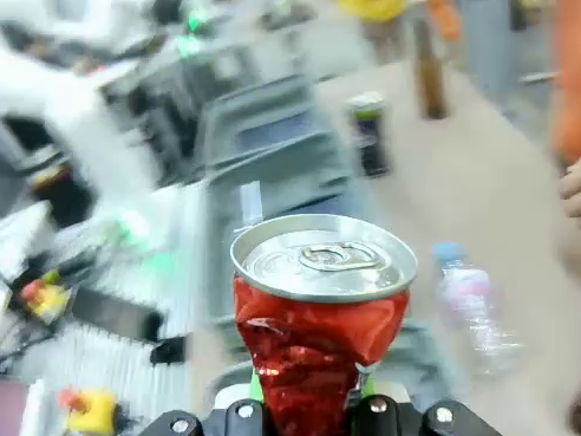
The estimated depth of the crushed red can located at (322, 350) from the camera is 9.6 centimeters.
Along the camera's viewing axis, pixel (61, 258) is 100.6 centimeters out.
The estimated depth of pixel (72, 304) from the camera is 62.9 centimeters.
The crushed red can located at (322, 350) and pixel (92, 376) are 77.5 centimeters apart.
